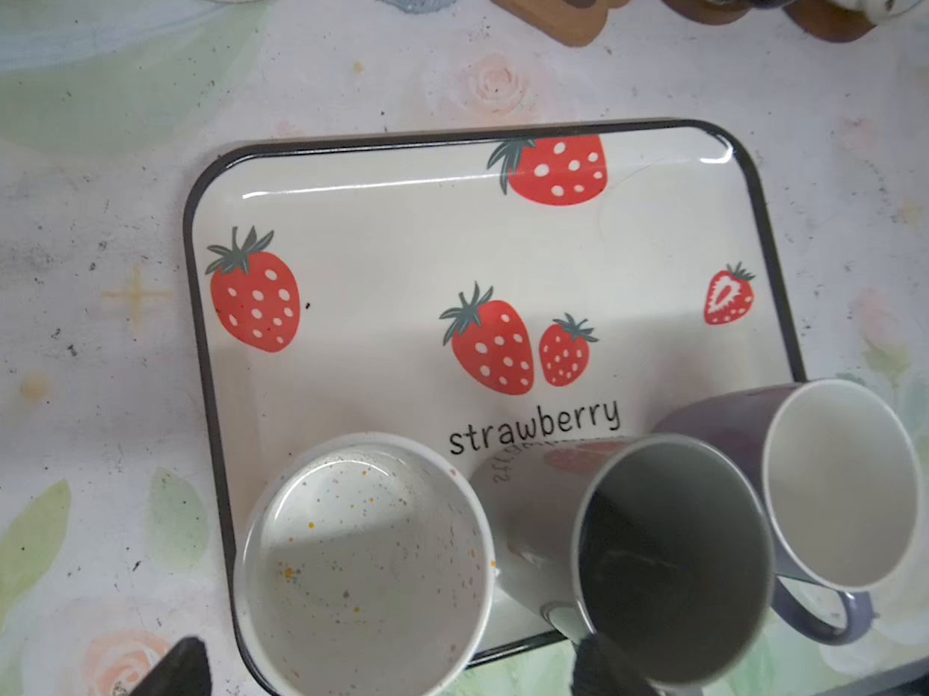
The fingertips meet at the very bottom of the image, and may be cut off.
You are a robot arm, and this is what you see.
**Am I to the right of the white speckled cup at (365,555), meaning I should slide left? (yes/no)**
Yes.

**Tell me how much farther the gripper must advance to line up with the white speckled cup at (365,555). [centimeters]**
Estimated 13.1 cm.

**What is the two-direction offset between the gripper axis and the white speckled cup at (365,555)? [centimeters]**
Move 1.3 cm to the left and 10.1 cm down.

